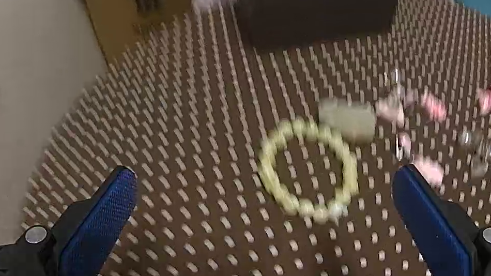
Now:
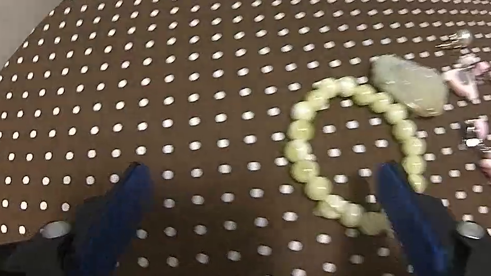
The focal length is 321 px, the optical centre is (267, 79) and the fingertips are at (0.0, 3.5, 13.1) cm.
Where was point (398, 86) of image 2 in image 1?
[335, 120]
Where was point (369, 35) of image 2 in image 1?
[316, 84]
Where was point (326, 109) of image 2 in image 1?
[284, 142]
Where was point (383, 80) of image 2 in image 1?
[324, 117]
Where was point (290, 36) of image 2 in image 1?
[257, 94]
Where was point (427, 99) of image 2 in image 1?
[358, 128]
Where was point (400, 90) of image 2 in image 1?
[337, 123]
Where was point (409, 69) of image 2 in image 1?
[345, 106]
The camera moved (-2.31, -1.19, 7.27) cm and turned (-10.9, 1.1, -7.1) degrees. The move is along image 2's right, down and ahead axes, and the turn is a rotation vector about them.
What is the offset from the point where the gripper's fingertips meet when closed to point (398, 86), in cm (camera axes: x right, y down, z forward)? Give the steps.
Match in image 1: (335, 120)
Lens distortion: too large to triangulate
Estimated depth ≈ 14.9 cm
Right of the camera ≈ 6.5 cm
Down from the camera ≈ 0.3 cm
Offset = (right, down, depth) − fingertips = (6.5, 0.3, 14.9) − (0.0, 3.5, 13.1) = (6.5, -3.2, 1.8) cm
If I closed now, would that point be between the fingertips? no
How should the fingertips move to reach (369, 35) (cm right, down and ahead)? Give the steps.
Match in image 1: (316, 84)
Lens distortion: too large to triangulate
Estimated depth ≈ 17.8 cm
Right of the camera ≈ 5.9 cm
Down from the camera ≈ -2.6 cm
Offset = (right, down, depth) − fingertips = (5.9, -2.6, 17.8) − (0.0, 3.5, 13.1) = (5.9, -6.1, 4.7) cm
If I closed now, would that point be between the fingertips? no
